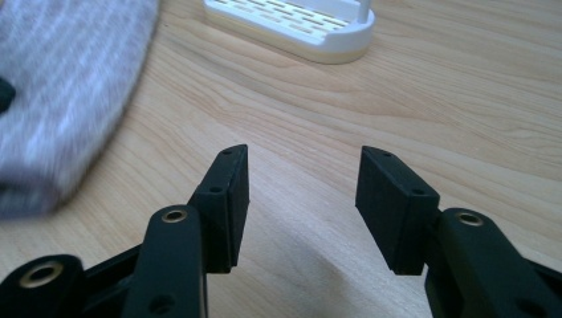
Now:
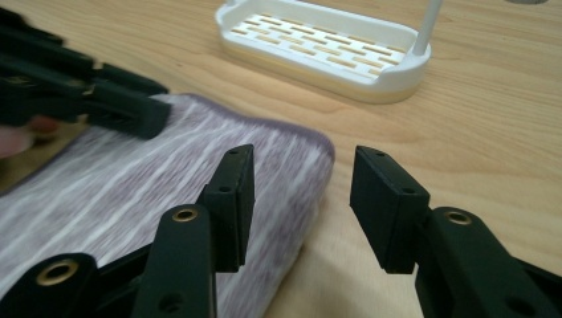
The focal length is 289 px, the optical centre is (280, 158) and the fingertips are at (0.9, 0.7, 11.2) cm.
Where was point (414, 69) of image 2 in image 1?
[355, 33]
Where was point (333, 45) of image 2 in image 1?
[298, 16]
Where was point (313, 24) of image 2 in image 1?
[285, 1]
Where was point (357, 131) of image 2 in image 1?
[303, 82]
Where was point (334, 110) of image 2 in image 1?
[288, 66]
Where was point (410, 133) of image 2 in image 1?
[346, 85]
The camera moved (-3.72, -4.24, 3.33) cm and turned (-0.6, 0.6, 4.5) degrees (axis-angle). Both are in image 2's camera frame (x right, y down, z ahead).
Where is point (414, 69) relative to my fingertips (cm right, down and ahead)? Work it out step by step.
In image 1: (355, 33)
Lens distortion: small
Without the rotation = (355, 33) rotated by (0.6, -0.6, -4.5) degrees = (342, 24)
Parallax in x = 342 - 414 = -72 px
Pixels from centre = 342 - 280 = 62 px
Depth = (focal length · move right - pixels from centre · move ahead) / parallax = (289 · (-3.72) - 62 · 3.33) / (-72) = (-1075.08 - 206.46) / (-72) = -1281.54 / (-72) = 17.8 cm
Right of the camera = (x - centre x) · depth / focal length = (414 - 280) · 17.8 / 289 = 8.3 cm
Down from the camera = (y - centre y) · depth / focal length = (69 - 158) · 17.8 / 289 = -5.5 cm
Offset = (right, down, depth) - fingertips = (8.3, -5.5, 17.8) - (0.9, 0.7, 11.2) = (7.4, -6.2, 6.6) cm
Would the fingertips close on that exact spot? no
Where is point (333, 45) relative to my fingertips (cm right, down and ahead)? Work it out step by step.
In image 1: (298, 16)
Lens distortion: small
Without the rotation = (298, 16) rotated by (0.6, -0.6, -4.5) degrees = (284, 11)
Parallax in x = 284 - 333 = -49 px
Pixels from centre = 284 - 280 = 4 px
Depth = (focal length · move right - pixels from centre · move ahead) / parallax = (289 · (-3.72) - 4 · 3.33) / (-49) = (-1075.08 - 13.32) / (-49) = -1088.4 / (-49) = 22.2 cm
Right of the camera = (x - centre x) · depth / focal length = (333 - 280) · 22.2 / 289 = 4.1 cm
Down from the camera = (y - centre y) · depth / focal length = (45 - 158) · 22.2 / 289 = -8.7 cm
Offset = (right, down, depth) - fingertips = (4.1, -8.7, 22.2) - (0.9, 0.7, 11.2) = (3.2, -9.4, 11.0) cm
Would the fingertips close on that exact spot? no
